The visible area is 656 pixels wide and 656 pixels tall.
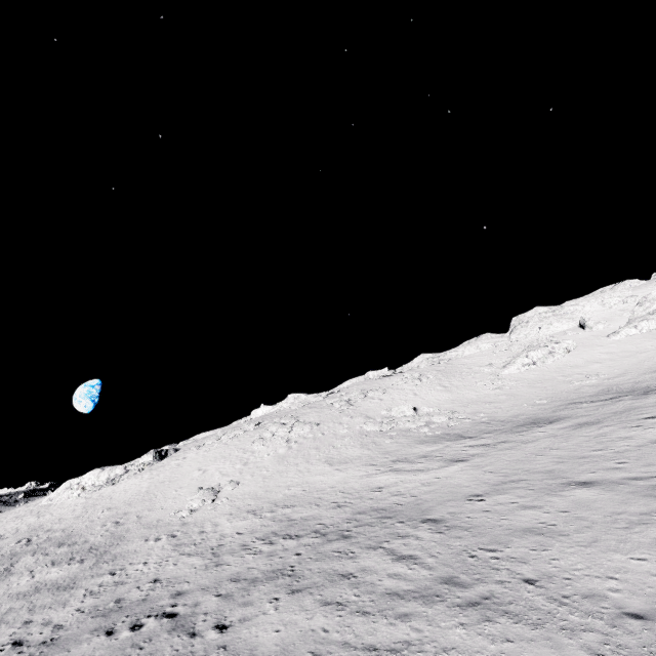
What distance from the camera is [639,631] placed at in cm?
695

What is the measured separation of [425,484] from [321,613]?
10671 millimetres

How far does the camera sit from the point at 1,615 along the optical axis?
16188 mm

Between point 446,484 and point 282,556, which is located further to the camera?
point 446,484

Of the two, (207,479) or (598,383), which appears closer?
(207,479)

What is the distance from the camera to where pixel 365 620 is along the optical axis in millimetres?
9062

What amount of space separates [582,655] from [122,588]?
61.1 feet

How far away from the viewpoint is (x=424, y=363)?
61.5 metres

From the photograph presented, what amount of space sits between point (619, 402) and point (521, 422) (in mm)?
7226

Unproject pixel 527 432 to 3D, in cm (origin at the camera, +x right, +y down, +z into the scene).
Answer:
(1461, 762, 2403)

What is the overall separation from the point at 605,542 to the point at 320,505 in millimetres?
14306

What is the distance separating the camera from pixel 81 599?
1587cm

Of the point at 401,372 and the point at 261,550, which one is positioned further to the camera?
the point at 401,372

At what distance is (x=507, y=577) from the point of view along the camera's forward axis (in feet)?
31.0

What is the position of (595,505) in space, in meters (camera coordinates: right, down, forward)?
(9.79, 6.52, 12.03)

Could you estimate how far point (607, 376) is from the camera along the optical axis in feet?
117

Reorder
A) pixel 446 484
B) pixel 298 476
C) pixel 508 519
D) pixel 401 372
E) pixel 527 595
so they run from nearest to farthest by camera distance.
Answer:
pixel 527 595
pixel 508 519
pixel 446 484
pixel 298 476
pixel 401 372

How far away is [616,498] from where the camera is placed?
1215 cm

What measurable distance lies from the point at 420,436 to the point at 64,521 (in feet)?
112

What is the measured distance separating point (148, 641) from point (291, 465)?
19.4 m

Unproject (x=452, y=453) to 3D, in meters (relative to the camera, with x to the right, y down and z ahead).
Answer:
(8.95, 9.02, 23.56)

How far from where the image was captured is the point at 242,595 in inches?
476

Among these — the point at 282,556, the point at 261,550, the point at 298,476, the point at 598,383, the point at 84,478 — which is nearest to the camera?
the point at 282,556
